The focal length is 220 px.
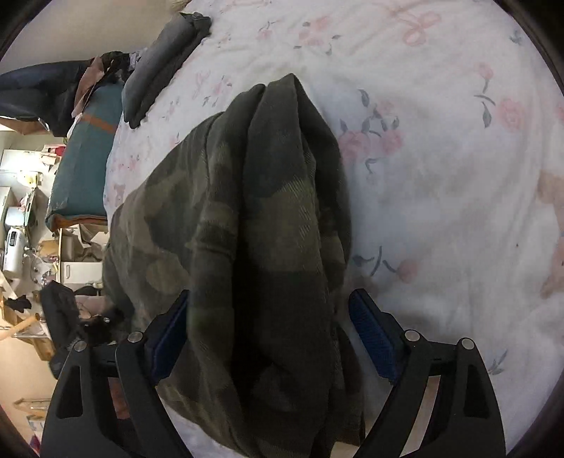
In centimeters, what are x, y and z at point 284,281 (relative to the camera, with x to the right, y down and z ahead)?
(0.4, 1.6, 7.4)

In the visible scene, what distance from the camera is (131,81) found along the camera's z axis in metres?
0.31

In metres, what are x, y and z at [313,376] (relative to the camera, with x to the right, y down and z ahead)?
(0.016, 0.054, 0.069)

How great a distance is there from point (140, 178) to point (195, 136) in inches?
11.87

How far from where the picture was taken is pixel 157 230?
0.387 feet

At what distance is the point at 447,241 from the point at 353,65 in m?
0.11

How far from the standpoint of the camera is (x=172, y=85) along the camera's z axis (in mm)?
279

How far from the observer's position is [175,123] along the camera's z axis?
0.25m

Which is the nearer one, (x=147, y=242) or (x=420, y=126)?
(x=420, y=126)

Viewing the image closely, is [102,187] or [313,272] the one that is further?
[102,187]

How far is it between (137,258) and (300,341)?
11.9 centimetres

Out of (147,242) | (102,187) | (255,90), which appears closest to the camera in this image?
(255,90)

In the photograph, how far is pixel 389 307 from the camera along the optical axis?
8.7cm

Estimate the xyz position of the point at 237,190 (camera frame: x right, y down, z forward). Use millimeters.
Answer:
(-13, -17, 80)

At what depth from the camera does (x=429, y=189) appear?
0.07 m

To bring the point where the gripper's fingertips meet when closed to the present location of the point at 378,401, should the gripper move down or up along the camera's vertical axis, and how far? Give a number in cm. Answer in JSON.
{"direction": "down", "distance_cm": 5.7}

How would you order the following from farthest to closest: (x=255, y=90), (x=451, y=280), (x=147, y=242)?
(x=147, y=242), (x=255, y=90), (x=451, y=280)

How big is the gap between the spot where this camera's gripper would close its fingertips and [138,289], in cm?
9.6

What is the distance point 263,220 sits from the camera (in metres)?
0.08

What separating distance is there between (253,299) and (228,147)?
0.06m

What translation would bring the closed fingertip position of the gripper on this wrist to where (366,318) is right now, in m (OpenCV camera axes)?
(0.040, 0.000, -0.046)

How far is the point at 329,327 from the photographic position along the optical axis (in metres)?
0.07

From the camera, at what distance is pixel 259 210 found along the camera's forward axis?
7.9 cm

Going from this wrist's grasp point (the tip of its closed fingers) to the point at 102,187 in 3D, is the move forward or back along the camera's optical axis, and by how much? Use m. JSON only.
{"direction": "forward", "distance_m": 0.344}

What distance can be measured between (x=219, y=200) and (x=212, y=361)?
0.06 m

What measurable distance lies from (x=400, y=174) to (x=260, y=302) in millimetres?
82
